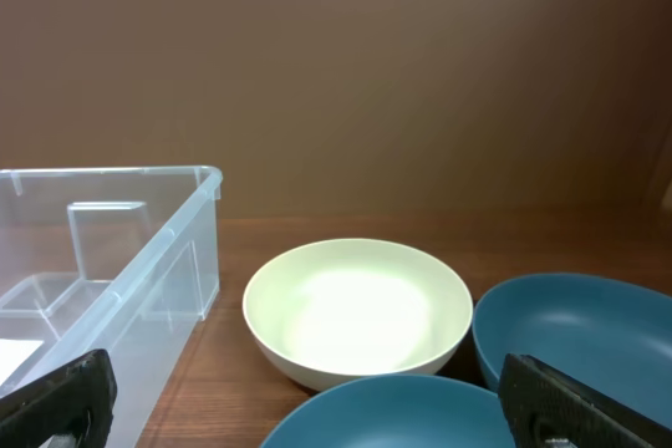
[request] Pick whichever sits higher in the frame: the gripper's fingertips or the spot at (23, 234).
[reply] The spot at (23, 234).
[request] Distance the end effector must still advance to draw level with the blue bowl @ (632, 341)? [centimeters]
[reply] Approx. 20.6 centimeters.
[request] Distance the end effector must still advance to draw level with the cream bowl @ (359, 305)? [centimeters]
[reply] Approx. 27.7 centimeters.
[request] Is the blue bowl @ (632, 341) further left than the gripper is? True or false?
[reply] False.
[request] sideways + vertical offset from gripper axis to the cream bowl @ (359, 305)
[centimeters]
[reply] 4.1 centimeters to the right / 18.3 centimeters down.
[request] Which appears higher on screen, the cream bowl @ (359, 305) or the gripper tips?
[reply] The cream bowl @ (359, 305).
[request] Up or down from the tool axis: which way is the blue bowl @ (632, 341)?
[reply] Down.
